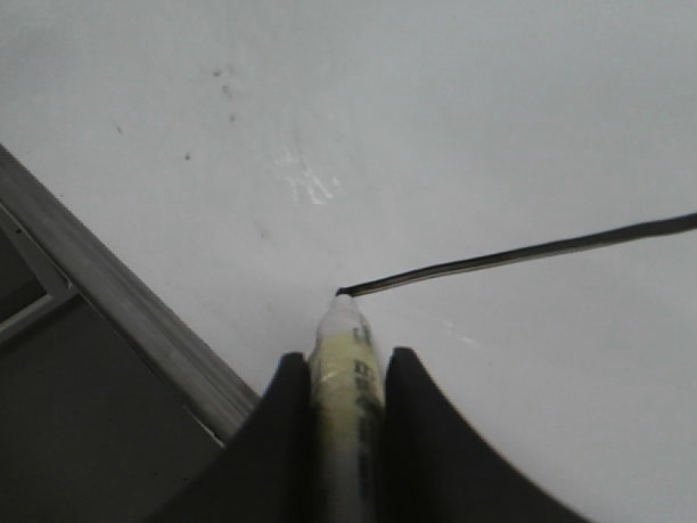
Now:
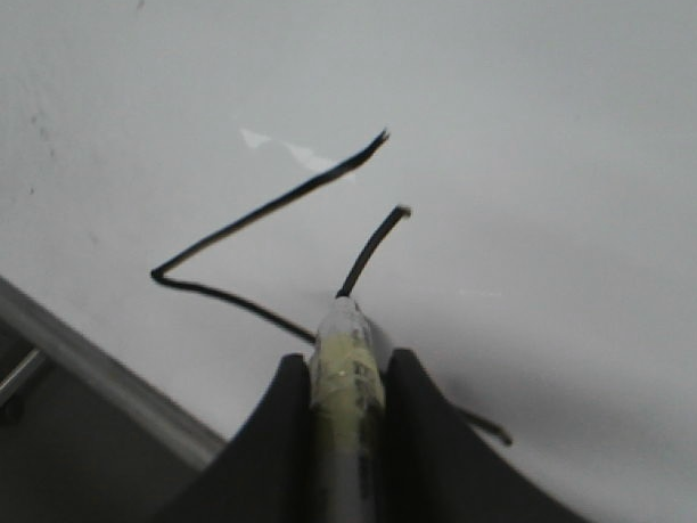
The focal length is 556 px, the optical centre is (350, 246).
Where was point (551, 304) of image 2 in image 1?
out of view
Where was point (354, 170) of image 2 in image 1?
out of view
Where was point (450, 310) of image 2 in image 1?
out of view
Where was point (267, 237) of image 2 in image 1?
[536, 287]
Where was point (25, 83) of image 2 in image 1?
[226, 38]
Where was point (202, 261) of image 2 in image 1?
[424, 295]
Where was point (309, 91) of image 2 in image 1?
[656, 124]
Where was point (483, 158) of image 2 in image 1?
out of view
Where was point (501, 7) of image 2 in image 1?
out of view
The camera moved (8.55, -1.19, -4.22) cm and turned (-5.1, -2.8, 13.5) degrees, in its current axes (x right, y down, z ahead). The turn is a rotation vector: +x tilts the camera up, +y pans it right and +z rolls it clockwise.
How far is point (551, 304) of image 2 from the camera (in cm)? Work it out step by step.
Match in image 1: out of view, so can't triangulate
Depth ≈ 14.8 cm
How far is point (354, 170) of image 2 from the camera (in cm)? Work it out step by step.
Match in image 1: out of view, so can't triangulate
Depth ≈ 17.1 cm
